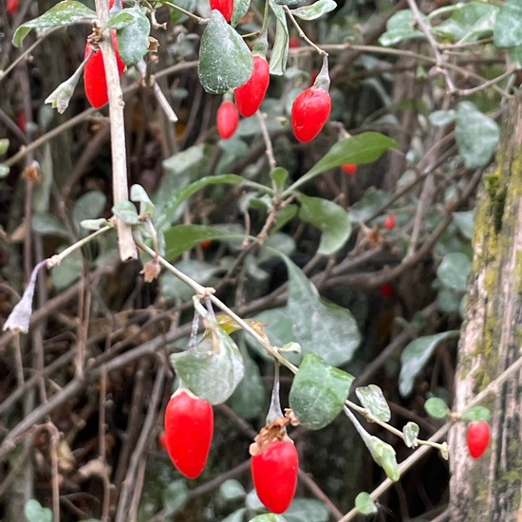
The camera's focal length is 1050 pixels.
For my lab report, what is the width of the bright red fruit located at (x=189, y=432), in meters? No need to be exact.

My estimate is 0.01 meters.

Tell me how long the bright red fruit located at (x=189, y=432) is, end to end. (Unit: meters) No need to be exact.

That's around 0.02 meters.

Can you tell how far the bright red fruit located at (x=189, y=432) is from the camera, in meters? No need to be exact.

Approximately 0.21 meters.

